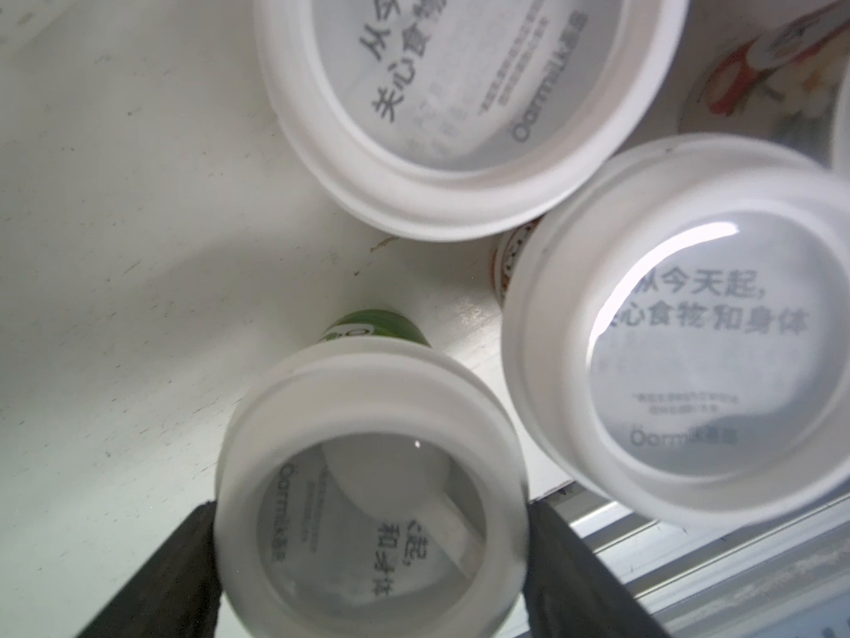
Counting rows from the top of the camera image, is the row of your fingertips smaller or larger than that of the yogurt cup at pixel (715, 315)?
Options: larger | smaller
larger
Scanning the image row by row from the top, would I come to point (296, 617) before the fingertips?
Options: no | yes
no
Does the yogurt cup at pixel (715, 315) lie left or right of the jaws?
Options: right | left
right
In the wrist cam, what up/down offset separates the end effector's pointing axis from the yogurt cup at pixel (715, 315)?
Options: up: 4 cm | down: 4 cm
up: 4 cm
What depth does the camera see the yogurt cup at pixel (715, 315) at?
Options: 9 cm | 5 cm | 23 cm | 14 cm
9 cm
